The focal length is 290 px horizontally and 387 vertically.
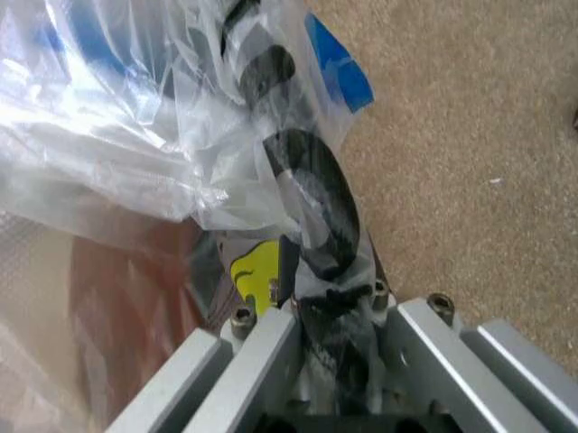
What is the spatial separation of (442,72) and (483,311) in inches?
7.42

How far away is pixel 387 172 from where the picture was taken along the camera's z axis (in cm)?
32.2

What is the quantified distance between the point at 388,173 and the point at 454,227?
0.253 ft

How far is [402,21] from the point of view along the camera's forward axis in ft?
1.103

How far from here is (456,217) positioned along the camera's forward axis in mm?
290

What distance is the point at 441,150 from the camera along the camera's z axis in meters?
0.304

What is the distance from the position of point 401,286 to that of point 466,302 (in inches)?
2.32

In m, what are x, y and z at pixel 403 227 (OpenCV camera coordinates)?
(0.125, 0.008, 0.308)

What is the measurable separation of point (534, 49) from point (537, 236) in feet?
0.454

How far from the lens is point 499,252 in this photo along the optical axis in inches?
10.71

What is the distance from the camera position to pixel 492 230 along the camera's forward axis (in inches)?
10.88

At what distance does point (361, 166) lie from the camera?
1.095ft

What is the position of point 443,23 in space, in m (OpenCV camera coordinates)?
(0.175, -0.160, 0.318)

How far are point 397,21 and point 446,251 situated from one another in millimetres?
205

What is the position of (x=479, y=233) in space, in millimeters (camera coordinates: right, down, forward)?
(188, 11, 281)

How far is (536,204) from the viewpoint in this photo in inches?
10.48

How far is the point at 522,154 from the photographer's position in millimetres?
275

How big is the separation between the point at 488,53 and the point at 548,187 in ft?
0.378

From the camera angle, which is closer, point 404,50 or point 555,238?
point 555,238
